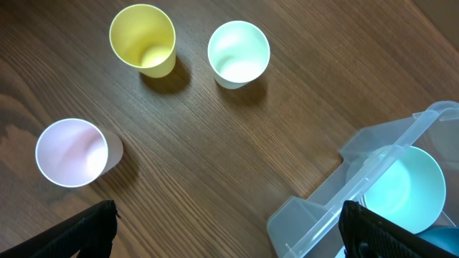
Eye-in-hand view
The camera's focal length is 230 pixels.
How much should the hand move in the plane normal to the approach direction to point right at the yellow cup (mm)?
121 mm left, then 52 mm up

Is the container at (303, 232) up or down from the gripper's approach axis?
down

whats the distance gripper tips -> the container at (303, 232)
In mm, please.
189 mm

